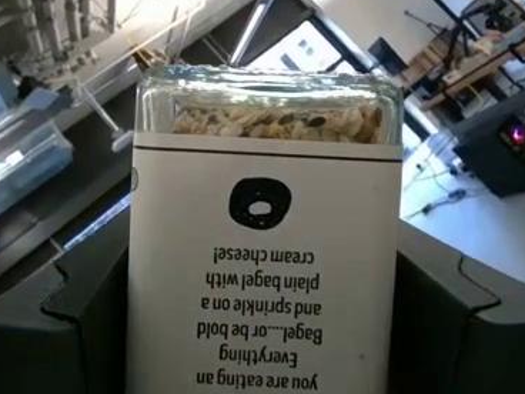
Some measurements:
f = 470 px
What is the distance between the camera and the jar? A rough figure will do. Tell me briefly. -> 3 inches, roughly.
